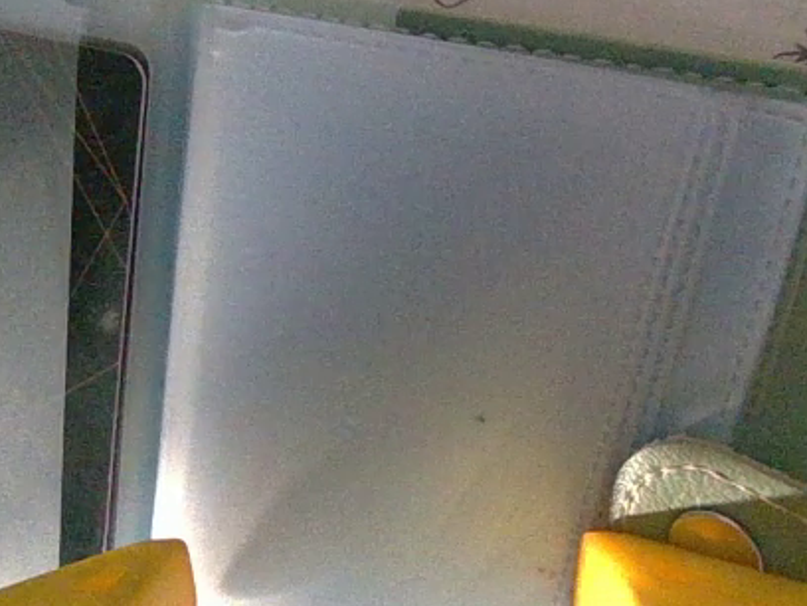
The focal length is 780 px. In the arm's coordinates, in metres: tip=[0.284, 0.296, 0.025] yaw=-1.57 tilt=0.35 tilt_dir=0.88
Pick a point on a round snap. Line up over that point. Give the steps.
Round snap: pixel (718, 521)
Spot straight below the gripper: (397, 552)
Error right in the picture: about 0.037 m
Error up in the picture: about 0.012 m
Picture right, in the arm's axes = (cos(yaw), sin(yaw)) = (cos(-1.57), sin(-1.57)) = (0.001, -1.000)
Picture up, in the arm's axes = (-sin(yaw), cos(yaw)) = (1.000, 0.001)
Move = error right * picture right + error up * picture up = 0.037 * (0.001, -1.000) + 0.012 * (1.000, 0.001) = (0.012, -0.037) m
Goal = tip + move = (0.284, 0.296) + (0.012, -0.037) = (0.296, 0.259) m
Length of the move = sqrt(0.012^2 + (-0.037)^2) = 0.039 m
Lined up before the move (within 0.02 m)? 0.039 >= 0.02, so no
